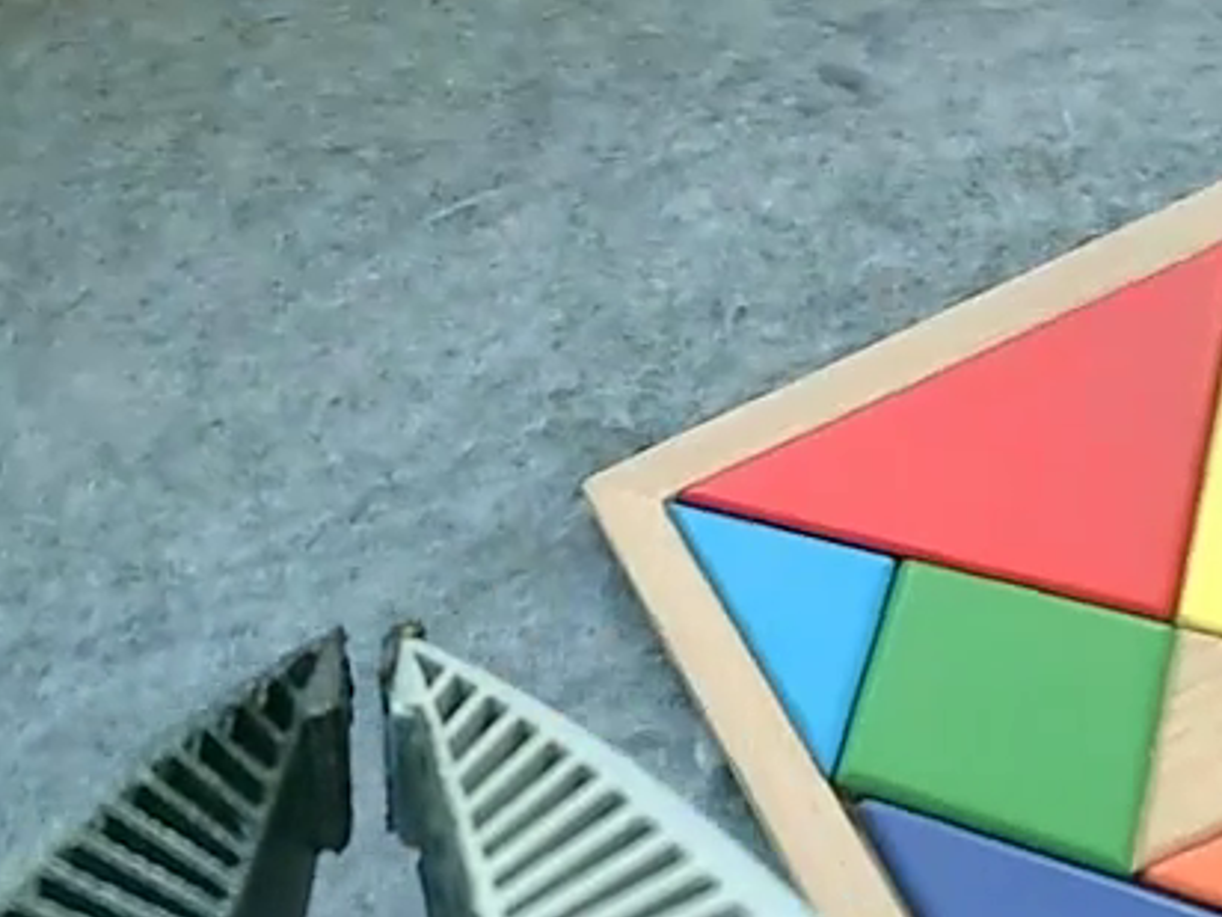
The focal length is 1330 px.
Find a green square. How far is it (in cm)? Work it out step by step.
Position in the image: (1003, 722)
Edges: (981, 828), (1041, 595)
Size in pixels = √((1041 − 981)² + (828 − 595)²) = 241 px
Actual size ≈ 3.3 cm
Depth = focal length × actual size / size in pixels = 1330 × 3.3 / 241 = 18.2 cm
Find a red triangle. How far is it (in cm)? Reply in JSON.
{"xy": [1036, 464], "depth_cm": 19.4}
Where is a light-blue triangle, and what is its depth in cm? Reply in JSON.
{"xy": [808, 597], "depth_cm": 19.1}
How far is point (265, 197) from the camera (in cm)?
27.9
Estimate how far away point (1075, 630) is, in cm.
18.0
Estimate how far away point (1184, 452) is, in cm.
18.8
